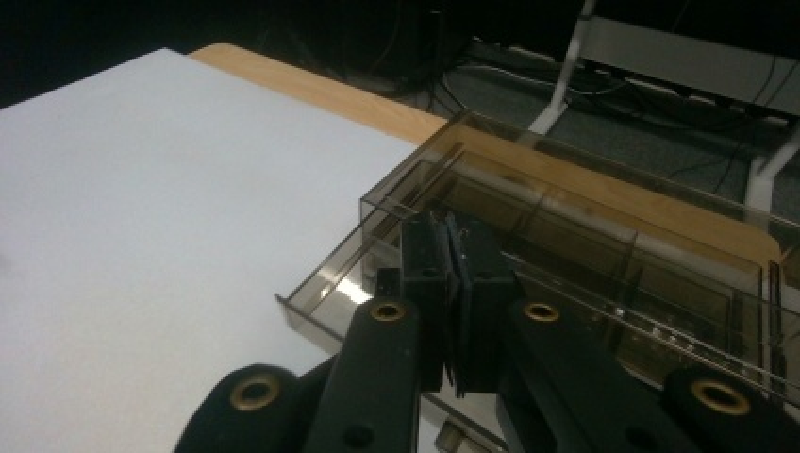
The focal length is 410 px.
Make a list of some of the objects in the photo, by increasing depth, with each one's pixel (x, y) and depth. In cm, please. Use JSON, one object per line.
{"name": "white metal desk frame", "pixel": [725, 70], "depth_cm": 138.0}
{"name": "black cable", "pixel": [402, 89], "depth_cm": 167.1}
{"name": "black cable", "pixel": [736, 121], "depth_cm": 167.8}
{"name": "black cable", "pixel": [636, 114], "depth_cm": 170.2}

